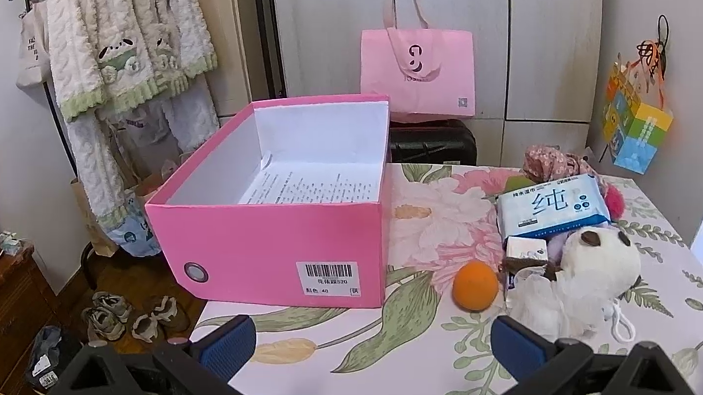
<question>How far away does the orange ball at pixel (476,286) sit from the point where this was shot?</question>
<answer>29.4 cm</answer>
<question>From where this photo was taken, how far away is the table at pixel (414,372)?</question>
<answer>26.2 cm</answer>
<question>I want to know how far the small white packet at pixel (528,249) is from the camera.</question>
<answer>34.0 cm</answer>
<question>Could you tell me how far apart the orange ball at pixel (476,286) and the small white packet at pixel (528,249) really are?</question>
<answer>8.7 cm</answer>
